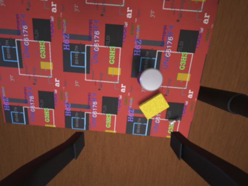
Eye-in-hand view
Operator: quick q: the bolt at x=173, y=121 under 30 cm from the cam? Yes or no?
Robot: No.
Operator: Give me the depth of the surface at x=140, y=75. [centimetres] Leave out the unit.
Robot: 33.6
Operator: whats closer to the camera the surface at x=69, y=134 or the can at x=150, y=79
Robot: can at x=150, y=79
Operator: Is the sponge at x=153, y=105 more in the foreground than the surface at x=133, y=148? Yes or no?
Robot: Yes.
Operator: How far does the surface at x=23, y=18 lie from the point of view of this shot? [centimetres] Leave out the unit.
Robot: 41.3
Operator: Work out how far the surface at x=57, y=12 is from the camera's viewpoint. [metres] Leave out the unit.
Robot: 0.405
